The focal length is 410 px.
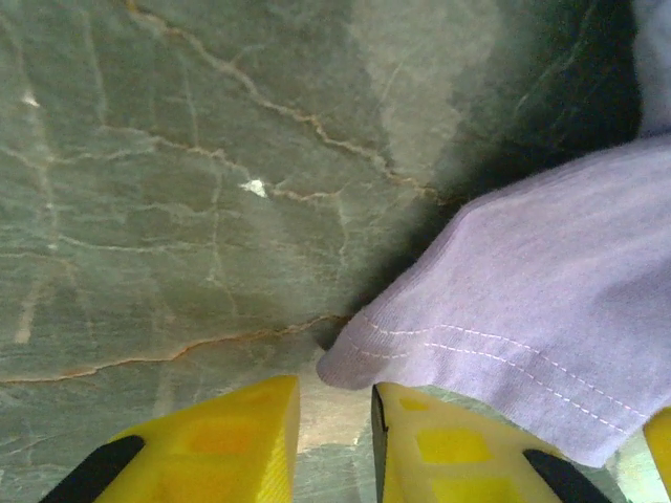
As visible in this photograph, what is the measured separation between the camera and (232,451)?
0.07m

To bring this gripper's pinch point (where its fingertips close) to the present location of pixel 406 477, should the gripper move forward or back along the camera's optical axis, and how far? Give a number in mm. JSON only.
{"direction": "back", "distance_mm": 37}

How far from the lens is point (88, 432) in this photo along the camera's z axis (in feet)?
0.33

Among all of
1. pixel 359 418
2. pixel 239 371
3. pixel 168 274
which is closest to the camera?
pixel 168 274

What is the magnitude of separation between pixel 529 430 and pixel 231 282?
9.2cm

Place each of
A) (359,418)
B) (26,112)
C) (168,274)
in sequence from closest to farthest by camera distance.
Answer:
1. (26,112)
2. (168,274)
3. (359,418)

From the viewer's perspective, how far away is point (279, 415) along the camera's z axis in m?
0.07

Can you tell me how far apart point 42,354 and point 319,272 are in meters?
0.06

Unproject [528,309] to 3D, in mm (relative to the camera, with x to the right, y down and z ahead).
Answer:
(45, 13, 93)

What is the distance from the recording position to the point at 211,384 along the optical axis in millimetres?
97

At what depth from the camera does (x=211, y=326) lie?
8.2 centimetres

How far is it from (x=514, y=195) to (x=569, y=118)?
1.5 centimetres

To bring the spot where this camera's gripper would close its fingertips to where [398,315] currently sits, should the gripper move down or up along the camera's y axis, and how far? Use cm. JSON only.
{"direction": "up", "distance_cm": 2.2}

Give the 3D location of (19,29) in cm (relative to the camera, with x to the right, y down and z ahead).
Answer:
(-3.2, -2.3, 4.2)

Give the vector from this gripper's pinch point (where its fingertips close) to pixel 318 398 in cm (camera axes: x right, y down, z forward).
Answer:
(-0.5, 0.5, 2.0)

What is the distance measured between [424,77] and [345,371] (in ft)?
0.20

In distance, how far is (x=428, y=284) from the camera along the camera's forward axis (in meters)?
0.08

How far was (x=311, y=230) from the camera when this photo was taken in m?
0.07

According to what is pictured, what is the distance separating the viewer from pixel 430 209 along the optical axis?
2.85 inches

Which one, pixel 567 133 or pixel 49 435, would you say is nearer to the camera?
pixel 567 133

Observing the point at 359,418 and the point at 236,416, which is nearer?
the point at 236,416

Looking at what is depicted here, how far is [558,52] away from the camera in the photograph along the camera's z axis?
2.24 inches

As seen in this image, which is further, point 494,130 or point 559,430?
point 559,430

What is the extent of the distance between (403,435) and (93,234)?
0.06 metres

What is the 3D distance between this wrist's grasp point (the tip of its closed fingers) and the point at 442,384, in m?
0.03

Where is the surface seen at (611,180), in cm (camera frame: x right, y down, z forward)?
(4.4, -1.1, 6.4)

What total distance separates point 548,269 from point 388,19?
59mm
